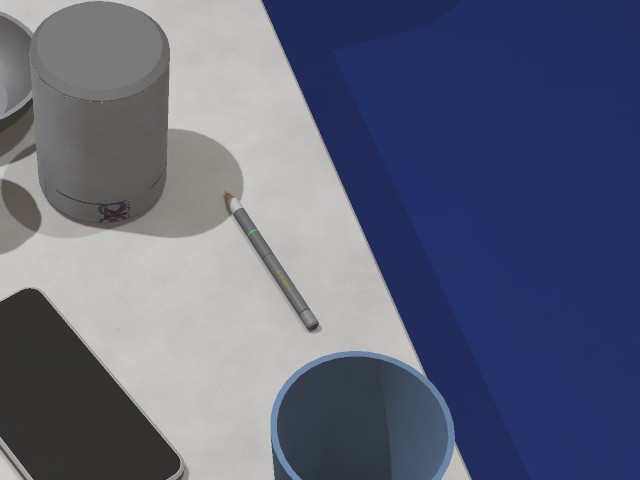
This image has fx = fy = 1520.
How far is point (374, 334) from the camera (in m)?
0.84
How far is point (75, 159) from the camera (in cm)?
82.7
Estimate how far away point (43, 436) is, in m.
0.78
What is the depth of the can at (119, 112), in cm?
81.1
